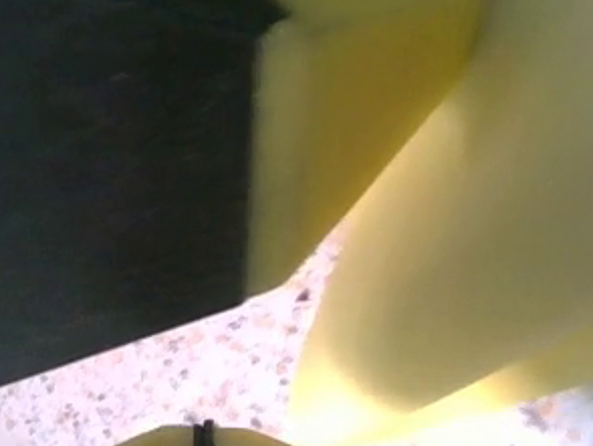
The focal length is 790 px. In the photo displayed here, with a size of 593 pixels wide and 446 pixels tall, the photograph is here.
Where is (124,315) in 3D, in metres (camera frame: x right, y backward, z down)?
(-0.018, -0.082, 0.010)

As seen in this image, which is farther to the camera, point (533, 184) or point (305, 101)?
point (533, 184)

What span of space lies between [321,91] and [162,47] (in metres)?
0.015

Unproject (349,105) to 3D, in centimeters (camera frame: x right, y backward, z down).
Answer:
(0.5, -7.3, -1.1)

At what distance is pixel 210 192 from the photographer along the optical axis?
7.2cm

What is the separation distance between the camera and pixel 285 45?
2.42 inches

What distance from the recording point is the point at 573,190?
0.301 feet

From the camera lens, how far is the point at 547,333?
0.099 meters

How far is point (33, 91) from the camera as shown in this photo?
0.192ft

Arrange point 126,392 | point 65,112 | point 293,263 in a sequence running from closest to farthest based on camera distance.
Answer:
point 65,112
point 293,263
point 126,392

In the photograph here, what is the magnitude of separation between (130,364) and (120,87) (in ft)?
0.409

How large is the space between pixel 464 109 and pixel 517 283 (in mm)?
22

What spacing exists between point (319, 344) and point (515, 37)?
0.060 m

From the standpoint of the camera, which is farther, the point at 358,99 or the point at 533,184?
the point at 533,184

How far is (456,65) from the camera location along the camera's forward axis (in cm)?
9.2

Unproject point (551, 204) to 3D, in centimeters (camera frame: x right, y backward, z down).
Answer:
(2.9, -9.4, -0.2)

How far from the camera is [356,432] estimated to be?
128 mm

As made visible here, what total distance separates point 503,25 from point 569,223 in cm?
2.3

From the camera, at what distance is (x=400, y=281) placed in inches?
4.40

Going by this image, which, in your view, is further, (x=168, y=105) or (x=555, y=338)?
(x=555, y=338)

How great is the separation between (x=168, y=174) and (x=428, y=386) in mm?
59

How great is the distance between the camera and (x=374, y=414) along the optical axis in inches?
4.81

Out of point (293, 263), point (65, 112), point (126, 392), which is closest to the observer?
point (65, 112)
